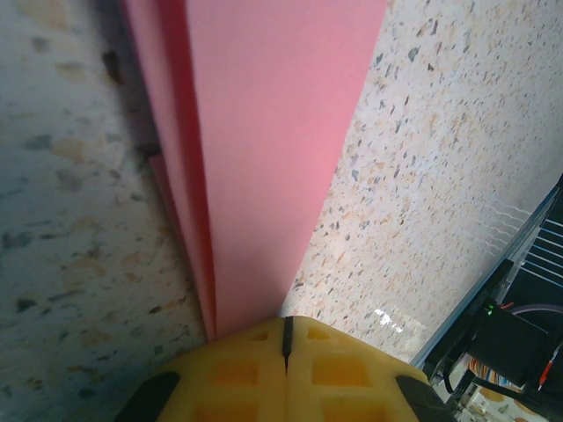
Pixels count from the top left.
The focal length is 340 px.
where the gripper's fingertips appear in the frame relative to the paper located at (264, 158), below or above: below
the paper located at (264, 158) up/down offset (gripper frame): up by 0.054 meters
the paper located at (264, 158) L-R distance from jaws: left by 0.004 meters
